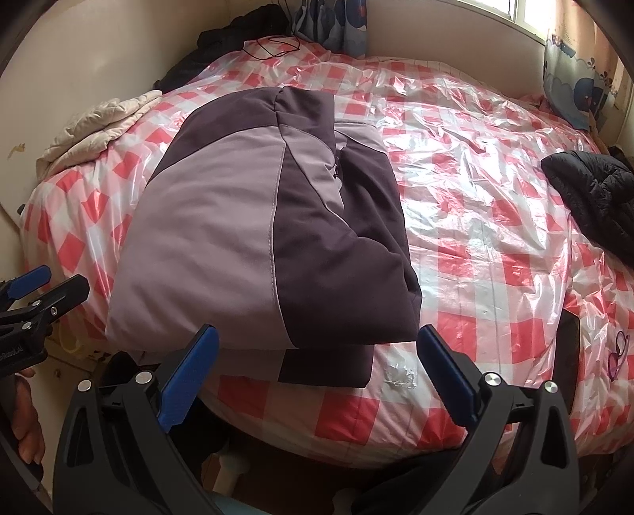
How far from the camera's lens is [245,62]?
646mm

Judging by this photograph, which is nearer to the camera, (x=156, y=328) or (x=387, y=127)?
(x=156, y=328)

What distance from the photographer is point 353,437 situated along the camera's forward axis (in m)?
0.19

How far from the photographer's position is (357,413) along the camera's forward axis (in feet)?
0.66

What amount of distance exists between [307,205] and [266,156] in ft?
0.20

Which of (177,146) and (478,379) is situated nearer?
(478,379)

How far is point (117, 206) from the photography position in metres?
0.32

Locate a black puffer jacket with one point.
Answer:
[594,198]

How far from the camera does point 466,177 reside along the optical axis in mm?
384

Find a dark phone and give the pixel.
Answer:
[569, 356]

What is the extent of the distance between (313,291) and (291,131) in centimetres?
15.3

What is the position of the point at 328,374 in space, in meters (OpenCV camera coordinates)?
(0.011, 0.099, 0.188)

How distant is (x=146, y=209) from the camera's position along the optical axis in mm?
180

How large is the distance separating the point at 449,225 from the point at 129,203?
0.53 meters

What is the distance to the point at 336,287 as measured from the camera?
13.4cm

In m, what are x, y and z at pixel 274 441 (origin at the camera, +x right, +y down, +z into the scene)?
(-0.047, 0.209, 0.215)

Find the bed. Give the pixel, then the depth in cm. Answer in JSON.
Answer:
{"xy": [476, 237], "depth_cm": 30.9}

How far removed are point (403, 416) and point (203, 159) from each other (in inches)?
12.19

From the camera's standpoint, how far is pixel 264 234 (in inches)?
5.84
